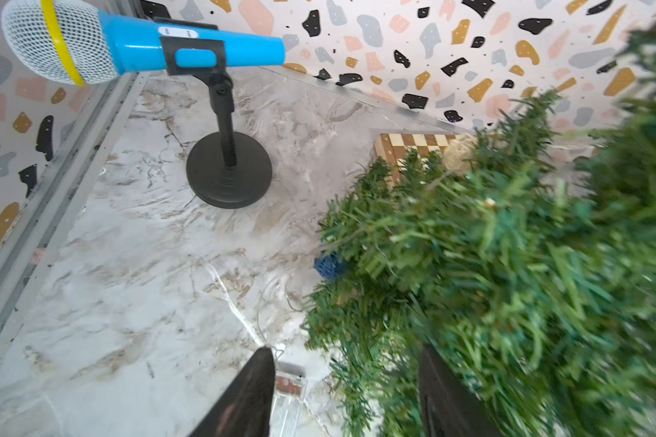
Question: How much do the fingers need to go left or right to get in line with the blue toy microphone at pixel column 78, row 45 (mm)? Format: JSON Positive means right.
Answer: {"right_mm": -179}

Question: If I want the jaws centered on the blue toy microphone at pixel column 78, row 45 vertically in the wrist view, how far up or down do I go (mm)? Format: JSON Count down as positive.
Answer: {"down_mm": -97}

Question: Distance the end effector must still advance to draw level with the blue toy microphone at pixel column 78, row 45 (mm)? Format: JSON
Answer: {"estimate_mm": 143}

